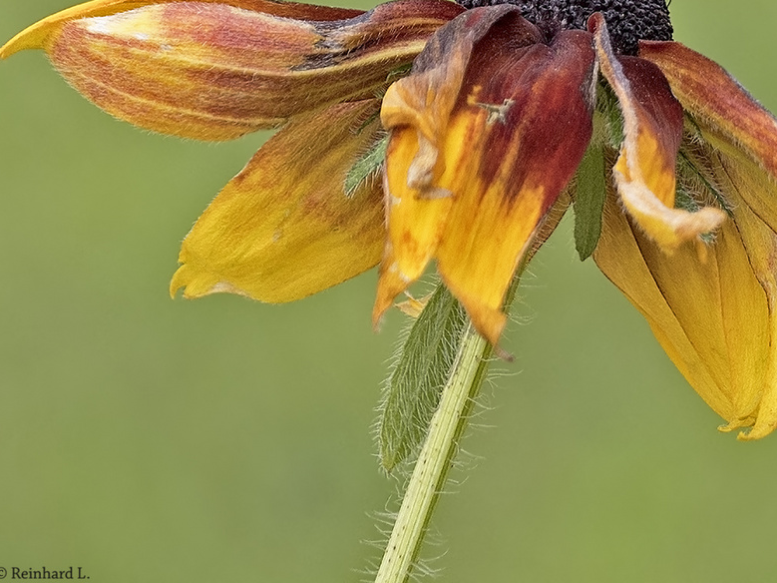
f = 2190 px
Does the green stem at pixel [436, 457] lie beyond 100 mm of the camera? Yes or no?
Answer:
yes
How far does the flower lie from the point of view of this shot?
Answer:
168 mm
Report the depth value at the drooping petal at pixel [225, 54].
Answer:
174 mm
